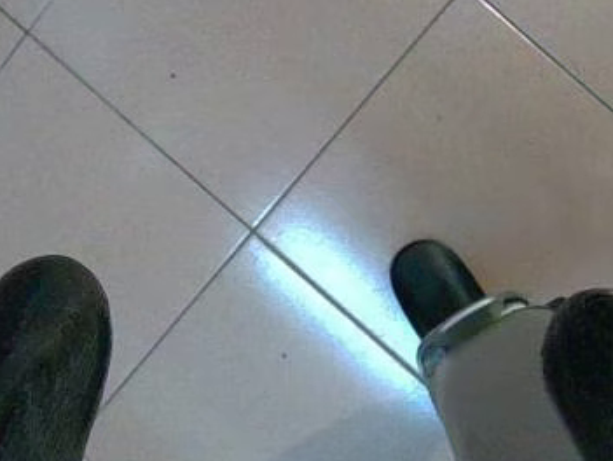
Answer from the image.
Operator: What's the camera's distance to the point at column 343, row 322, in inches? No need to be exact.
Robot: 26 in
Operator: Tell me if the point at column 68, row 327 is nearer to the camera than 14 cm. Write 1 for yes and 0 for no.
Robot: 1
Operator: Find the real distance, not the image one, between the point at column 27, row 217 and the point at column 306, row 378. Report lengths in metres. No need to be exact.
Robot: 0.32 m
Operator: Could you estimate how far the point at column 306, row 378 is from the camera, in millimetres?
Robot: 676 mm
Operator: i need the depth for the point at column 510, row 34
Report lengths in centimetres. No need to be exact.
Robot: 63 cm
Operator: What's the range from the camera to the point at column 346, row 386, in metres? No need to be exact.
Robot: 0.67 m
